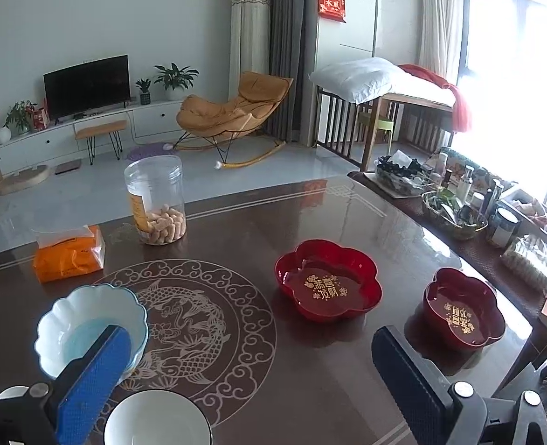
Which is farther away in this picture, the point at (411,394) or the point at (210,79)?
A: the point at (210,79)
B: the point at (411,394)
A
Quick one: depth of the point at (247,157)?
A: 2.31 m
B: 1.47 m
A
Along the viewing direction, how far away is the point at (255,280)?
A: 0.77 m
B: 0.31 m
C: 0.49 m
C
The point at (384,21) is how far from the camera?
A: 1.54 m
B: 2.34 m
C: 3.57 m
B
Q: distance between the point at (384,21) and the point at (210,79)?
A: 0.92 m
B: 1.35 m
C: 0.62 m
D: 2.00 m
D
